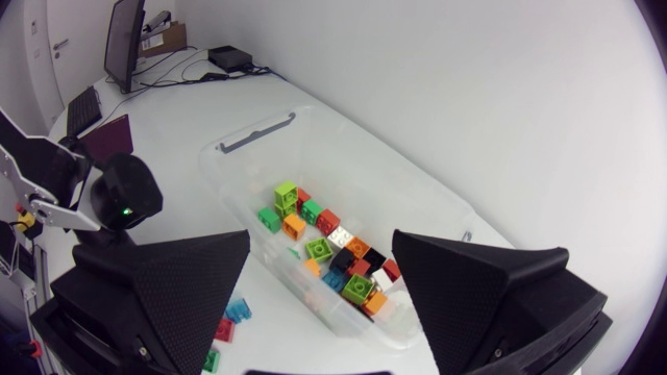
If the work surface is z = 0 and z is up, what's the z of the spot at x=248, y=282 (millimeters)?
Roughly 0mm.
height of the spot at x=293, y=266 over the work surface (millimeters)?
Roughly 175mm.
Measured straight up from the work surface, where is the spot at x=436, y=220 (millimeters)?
Roughly 139mm.
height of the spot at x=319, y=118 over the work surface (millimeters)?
Roughly 169mm.
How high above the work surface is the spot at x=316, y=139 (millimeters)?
Roughly 137mm.
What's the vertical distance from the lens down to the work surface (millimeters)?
Roughly 342mm.
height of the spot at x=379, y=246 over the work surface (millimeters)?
Roughly 36mm.
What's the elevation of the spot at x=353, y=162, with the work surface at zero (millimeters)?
Roughly 137mm.
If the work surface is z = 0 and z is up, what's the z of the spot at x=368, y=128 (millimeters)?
Roughly 0mm.
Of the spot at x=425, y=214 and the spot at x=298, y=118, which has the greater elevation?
The spot at x=298, y=118.
